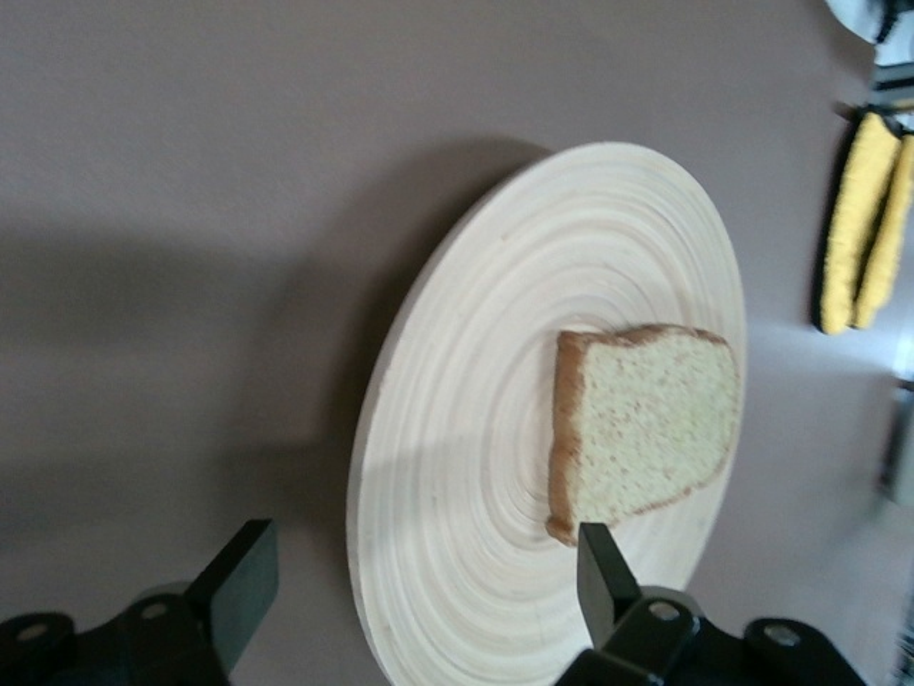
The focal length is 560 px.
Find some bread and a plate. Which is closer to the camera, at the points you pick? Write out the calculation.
Bread: pixel (650, 428), depth ≈ 31.9 cm
Plate: pixel (471, 428), depth ≈ 25.5 cm
Depths: 25.5 < 31.9
Answer: plate
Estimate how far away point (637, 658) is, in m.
0.094
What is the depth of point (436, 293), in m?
0.205
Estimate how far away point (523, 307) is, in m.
0.260
